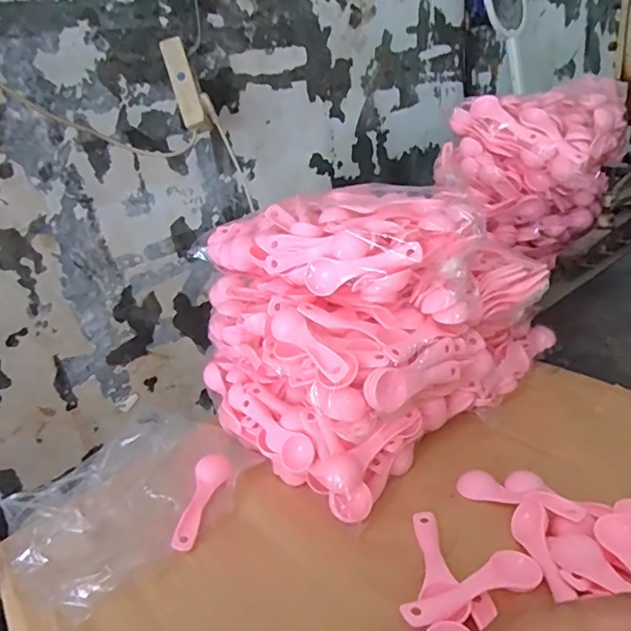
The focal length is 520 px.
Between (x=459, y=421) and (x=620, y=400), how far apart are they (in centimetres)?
18.3

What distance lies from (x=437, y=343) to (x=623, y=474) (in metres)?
0.22

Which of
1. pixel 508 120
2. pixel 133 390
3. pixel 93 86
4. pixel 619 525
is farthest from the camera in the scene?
pixel 133 390

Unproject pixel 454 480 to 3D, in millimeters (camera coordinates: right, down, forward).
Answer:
(135, 160, 506)

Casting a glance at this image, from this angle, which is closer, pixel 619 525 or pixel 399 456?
pixel 619 525

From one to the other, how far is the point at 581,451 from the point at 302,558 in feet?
0.98

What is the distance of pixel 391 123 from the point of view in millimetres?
1392

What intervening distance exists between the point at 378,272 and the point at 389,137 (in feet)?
3.36

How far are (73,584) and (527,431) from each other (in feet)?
1.50

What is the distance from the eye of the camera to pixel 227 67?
3.611 feet

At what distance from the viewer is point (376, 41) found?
4.301ft

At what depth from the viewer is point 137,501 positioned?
0.49m

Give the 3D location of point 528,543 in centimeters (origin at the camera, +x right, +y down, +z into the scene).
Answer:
(17.2, 18.4, 42.2)

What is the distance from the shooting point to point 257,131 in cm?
115.8

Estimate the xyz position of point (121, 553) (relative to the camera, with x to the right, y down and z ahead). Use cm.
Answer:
(-17.1, 21.0, 46.1)

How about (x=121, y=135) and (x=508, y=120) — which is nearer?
(x=508, y=120)

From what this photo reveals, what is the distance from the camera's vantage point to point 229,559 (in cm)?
46.9

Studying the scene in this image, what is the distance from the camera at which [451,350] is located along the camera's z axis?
0.50 metres

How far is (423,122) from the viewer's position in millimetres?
1442

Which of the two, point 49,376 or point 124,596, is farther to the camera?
point 49,376

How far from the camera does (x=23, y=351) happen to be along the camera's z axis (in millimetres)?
984

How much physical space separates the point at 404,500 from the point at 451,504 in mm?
43

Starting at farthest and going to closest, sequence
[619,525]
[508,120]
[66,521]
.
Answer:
1. [508,120]
2. [66,521]
3. [619,525]
